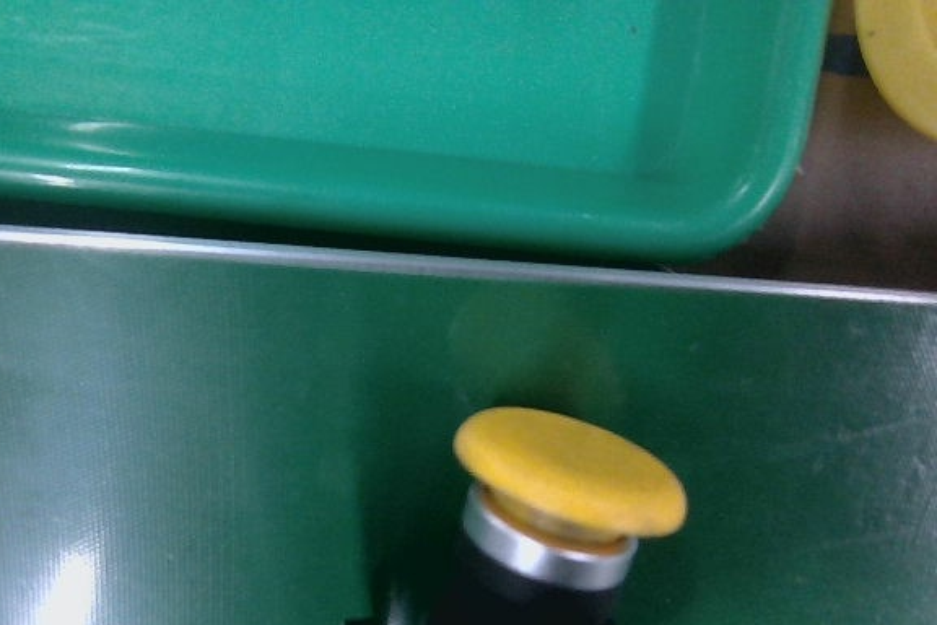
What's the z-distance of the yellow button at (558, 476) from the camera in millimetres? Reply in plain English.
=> Maybe 120 mm.
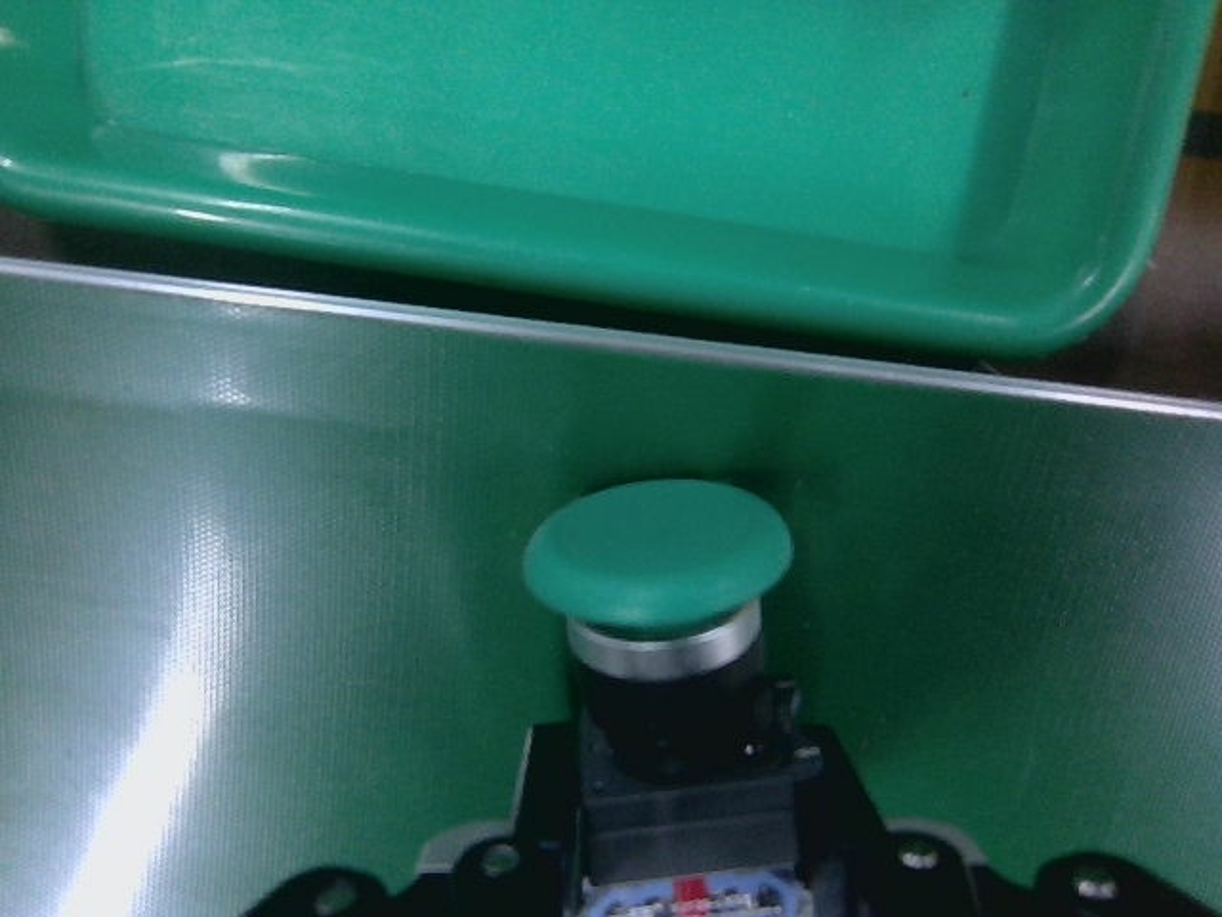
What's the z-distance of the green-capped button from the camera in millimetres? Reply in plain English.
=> Maybe 127 mm.
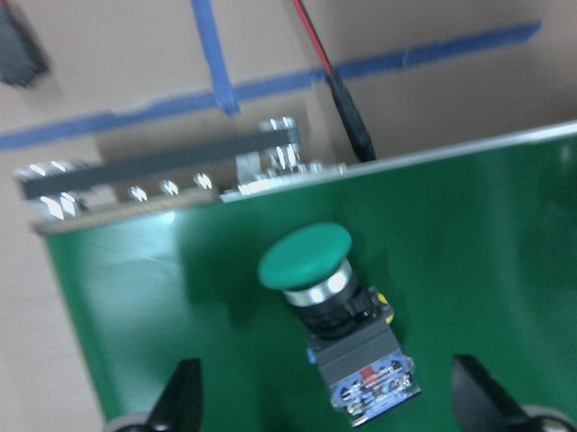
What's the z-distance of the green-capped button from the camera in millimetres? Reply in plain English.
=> Maybe 174 mm.
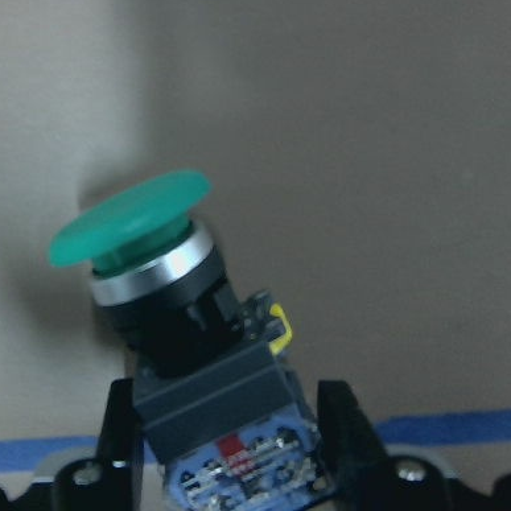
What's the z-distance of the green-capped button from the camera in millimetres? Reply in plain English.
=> Maybe 127 mm.
